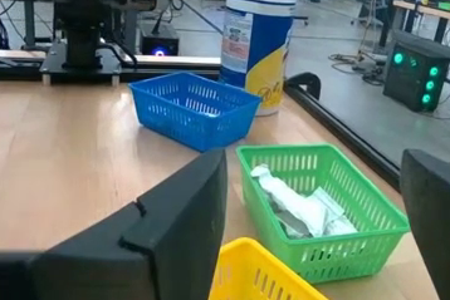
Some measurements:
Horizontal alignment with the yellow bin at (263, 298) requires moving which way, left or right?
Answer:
Left, that's it.
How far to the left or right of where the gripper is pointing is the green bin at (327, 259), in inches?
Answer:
I'd say 1.4 inches right.
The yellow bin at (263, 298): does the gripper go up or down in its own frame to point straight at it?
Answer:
The gripper should go down.
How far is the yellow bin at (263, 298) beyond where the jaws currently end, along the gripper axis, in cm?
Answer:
11.3 centimetres or so.
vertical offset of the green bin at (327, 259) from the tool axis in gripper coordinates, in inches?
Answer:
It's 7.1 inches down in the gripper's frame.
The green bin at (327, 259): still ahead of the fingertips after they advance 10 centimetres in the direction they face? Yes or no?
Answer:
yes
